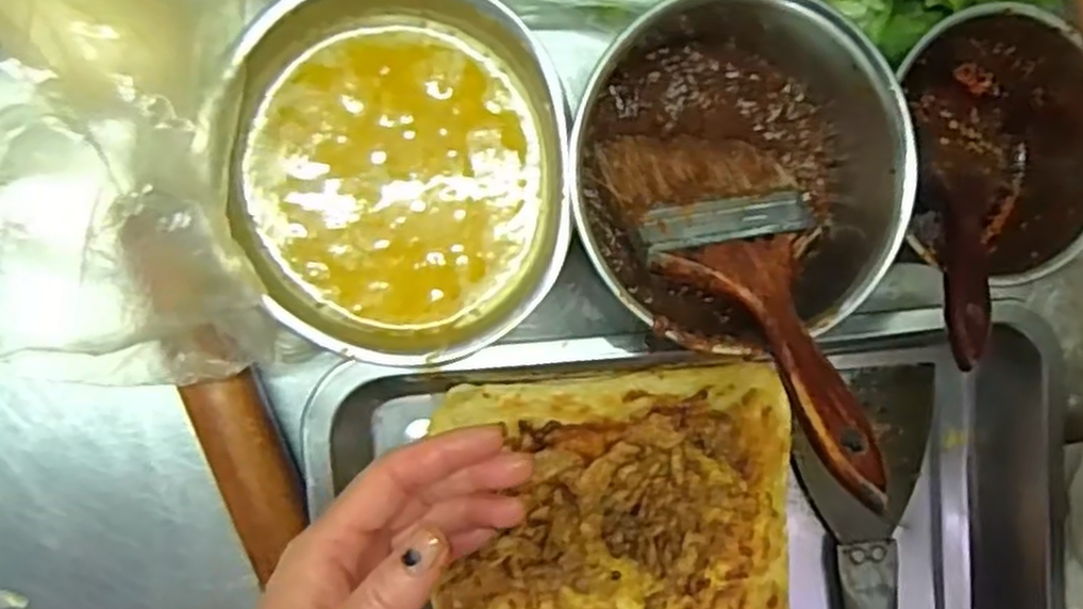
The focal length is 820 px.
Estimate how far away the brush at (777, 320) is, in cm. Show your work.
Edges: (646, 137), (885, 509)
Actual size across the view ≈ 19.5 cm
Apparent size = √((885 − 646)² + (509 − 137)²) = 442 px
Distance from the camera = focal length × actual size ÷ apparent size = 820 × 19.5 ÷ 442 = 36.2 cm
